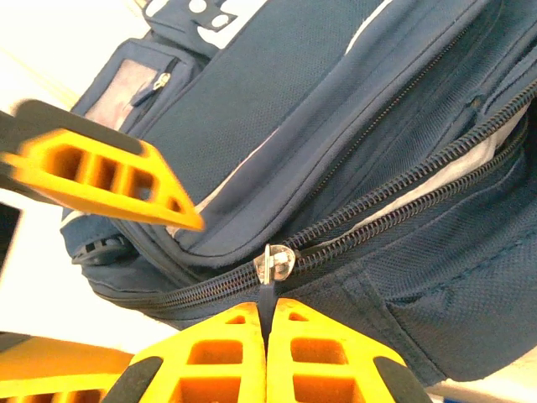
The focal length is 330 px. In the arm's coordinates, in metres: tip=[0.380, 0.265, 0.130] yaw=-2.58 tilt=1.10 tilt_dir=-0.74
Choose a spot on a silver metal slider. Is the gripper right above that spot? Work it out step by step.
Silver metal slider: at (276, 263)
Where the gripper would land: (306, 335)
Error right in the image ≈ 0.002 m
Error up in the image ≈ 0.016 m
Image right, in the arm's axes = (cos(yaw), sin(yaw)) = (cos(-2.58), sin(-2.58)) = (-0.846, -0.533)
Image up, in the arm's axes = (-sin(yaw), cos(yaw)) = (0.533, -0.846)
Move = error right × image right + error up × image up = 0.002 × (-0.846, -0.533) + 0.016 × (0.533, -0.846) = (0.007, -0.015) m
Goal = tip + move = (0.380, 0.265) + (0.007, -0.015) = (0.387, 0.250) m
Length of the move = √(0.007² + (-0.015)²) = 0.017 m
Lined up (within 0.02 m)? 0.017 < 0.02, so yes
